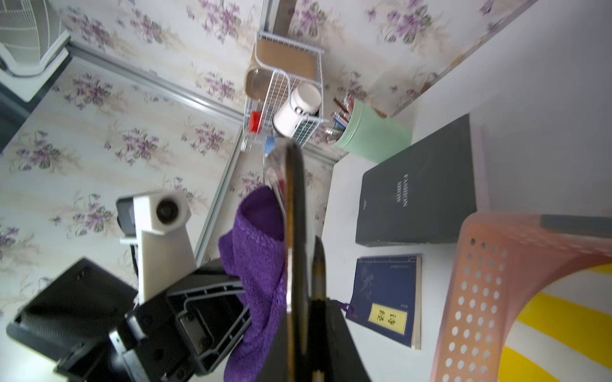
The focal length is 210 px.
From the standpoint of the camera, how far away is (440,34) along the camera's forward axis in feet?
1.445

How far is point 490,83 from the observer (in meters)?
0.357

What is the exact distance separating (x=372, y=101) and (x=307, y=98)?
0.256 m

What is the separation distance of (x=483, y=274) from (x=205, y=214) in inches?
29.00

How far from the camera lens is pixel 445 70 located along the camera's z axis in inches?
19.52

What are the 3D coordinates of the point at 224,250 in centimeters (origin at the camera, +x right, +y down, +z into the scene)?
(-6.5, 4.4, 16.6)

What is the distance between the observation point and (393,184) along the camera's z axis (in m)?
0.443

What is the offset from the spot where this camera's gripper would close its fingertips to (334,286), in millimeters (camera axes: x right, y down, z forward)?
(76, 208, 520)

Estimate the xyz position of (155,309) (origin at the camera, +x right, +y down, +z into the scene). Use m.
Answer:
(-0.110, 0.080, 0.154)

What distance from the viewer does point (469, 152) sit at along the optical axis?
0.308 metres

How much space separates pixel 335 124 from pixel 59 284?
0.520m

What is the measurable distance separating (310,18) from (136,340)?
1.895ft

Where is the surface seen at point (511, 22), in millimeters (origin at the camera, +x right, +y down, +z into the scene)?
(360, -277, 378)

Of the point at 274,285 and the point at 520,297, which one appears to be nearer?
the point at 274,285

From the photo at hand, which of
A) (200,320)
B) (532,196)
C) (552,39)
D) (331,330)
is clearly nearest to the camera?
(331,330)

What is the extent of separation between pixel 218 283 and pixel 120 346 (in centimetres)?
7.3

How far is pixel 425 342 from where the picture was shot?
0.325 metres

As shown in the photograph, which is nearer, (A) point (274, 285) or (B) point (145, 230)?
(A) point (274, 285)

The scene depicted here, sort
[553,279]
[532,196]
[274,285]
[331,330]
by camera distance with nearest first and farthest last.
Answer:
[331,330] → [274,285] → [553,279] → [532,196]

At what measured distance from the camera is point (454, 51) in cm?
45.8

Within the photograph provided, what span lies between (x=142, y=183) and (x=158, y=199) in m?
0.651

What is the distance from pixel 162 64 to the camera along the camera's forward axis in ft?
2.242

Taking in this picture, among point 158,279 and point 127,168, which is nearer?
point 158,279

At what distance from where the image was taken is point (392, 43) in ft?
1.579

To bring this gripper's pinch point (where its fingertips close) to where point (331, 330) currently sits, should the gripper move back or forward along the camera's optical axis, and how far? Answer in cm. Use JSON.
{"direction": "back", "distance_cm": 2.1}

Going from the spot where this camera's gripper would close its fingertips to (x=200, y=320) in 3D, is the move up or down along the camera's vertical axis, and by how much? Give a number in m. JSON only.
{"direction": "down", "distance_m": 0.043}

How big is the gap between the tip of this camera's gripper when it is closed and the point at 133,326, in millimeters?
138
